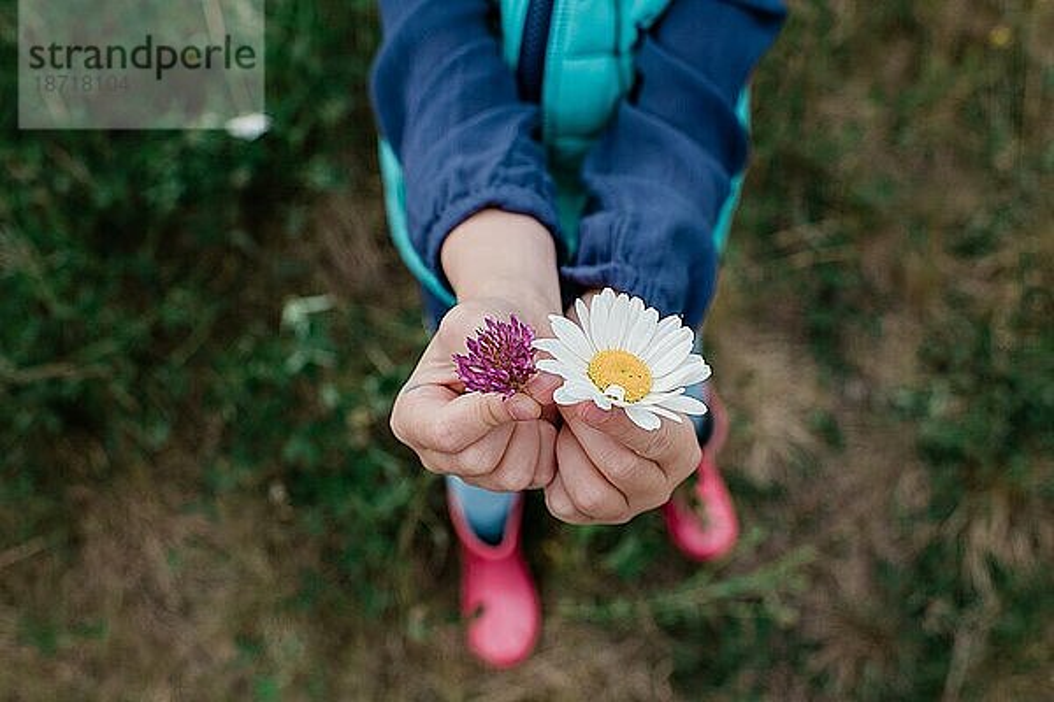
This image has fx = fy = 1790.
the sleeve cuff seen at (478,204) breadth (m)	0.058
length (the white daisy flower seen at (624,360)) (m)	0.060
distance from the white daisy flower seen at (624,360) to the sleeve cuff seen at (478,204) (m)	0.177
